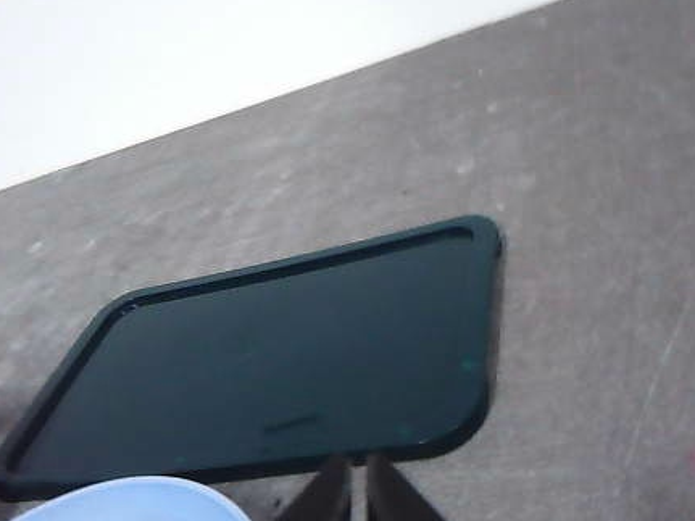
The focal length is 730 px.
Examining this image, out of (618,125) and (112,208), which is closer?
(618,125)

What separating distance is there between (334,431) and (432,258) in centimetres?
11.9

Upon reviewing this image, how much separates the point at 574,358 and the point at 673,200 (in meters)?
0.11

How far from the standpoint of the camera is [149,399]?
1.242ft

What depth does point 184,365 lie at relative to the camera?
1.282ft

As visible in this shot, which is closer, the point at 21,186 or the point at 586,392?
the point at 586,392

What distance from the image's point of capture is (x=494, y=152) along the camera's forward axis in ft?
1.54

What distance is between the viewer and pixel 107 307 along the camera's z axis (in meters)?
0.48

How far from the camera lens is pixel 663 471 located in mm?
234

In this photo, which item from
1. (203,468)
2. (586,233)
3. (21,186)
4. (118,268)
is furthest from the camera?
(21,186)

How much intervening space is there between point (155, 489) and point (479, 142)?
1.015ft

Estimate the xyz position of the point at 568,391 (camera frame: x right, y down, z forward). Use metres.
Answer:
(0.085, 0.050, 0.278)

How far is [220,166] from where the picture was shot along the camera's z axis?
65.3 centimetres

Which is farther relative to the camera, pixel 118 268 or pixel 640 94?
pixel 118 268

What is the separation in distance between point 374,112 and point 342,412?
358mm

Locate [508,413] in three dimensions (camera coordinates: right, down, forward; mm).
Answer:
(63, 60, 280)

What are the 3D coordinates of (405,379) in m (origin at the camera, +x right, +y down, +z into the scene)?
(0.025, 0.052, 0.312)

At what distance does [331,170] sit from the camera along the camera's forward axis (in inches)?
21.66

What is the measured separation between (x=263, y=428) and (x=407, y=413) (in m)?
0.07

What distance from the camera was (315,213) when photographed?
49.5 centimetres

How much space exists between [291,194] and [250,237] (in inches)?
2.21

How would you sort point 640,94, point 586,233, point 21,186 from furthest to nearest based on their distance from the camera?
1. point 21,186
2. point 640,94
3. point 586,233

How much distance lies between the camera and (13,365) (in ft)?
1.59
